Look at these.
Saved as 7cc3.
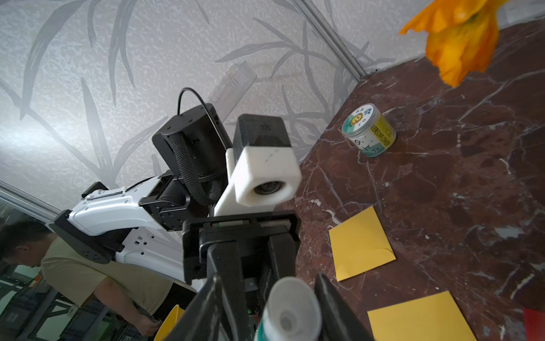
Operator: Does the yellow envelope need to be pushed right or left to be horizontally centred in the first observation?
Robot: left
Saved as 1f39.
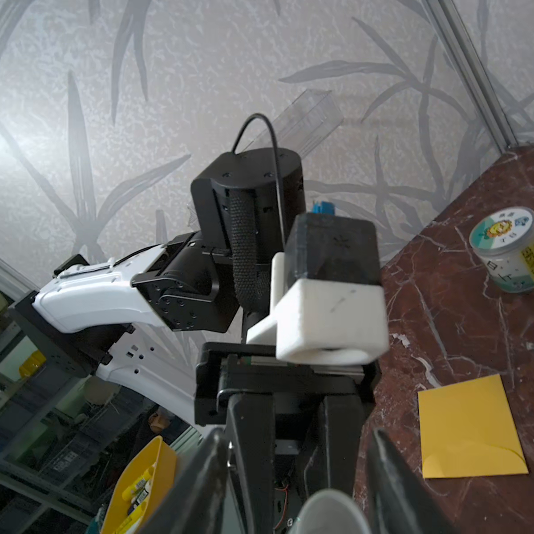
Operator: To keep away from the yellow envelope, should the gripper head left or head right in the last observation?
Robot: left
